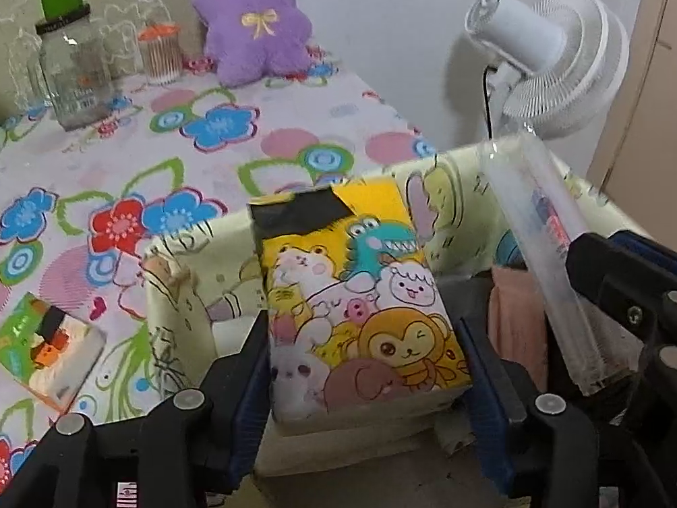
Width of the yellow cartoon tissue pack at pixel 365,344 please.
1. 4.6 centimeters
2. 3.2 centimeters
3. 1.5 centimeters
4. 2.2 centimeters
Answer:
1
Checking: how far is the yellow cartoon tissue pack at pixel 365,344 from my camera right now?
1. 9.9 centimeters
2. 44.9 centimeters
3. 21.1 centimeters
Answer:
1
